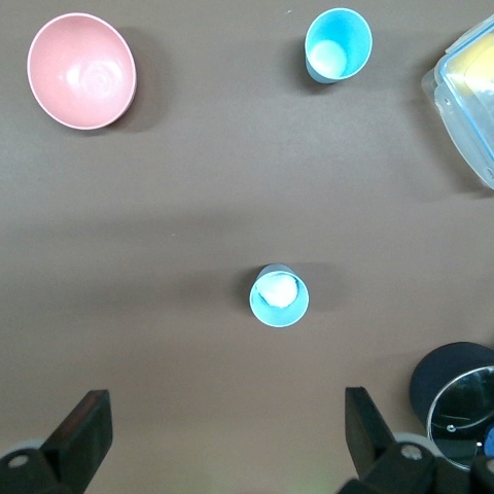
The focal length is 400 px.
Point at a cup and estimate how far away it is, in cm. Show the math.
Position in the image: (339, 36)
Edge pixels: (305, 45), (372, 45)
Size in pixels = 372 − 305 = 67 px
Physical size ≈ 8.3 cm
Depth = focal length × physical size / size in pixels = 400 × 8.3 / 67 = 49.6 cm
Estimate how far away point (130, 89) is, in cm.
52.1
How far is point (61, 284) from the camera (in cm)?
60.6
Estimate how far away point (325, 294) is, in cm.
60.2
